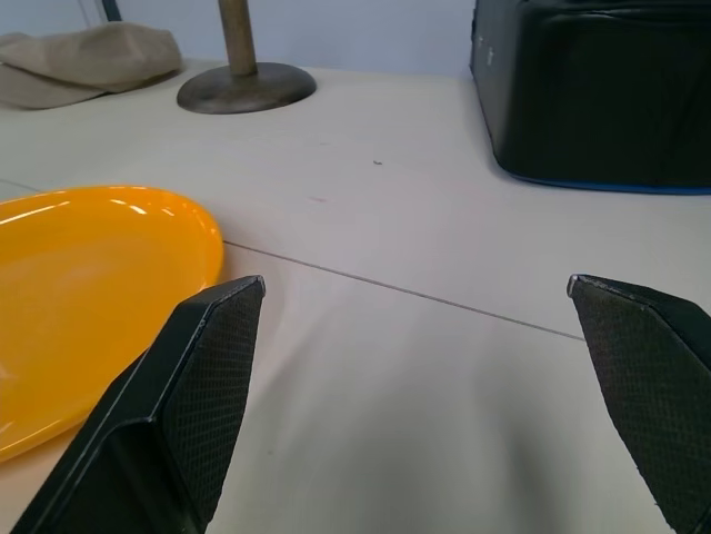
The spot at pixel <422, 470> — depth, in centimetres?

14.5cm

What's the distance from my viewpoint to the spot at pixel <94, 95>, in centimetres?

53.8cm

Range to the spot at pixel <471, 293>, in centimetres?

21.9cm

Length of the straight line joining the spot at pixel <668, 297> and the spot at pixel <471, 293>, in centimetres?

14.2cm

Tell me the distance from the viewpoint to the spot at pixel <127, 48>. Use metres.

0.558m

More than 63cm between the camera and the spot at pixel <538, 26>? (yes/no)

no

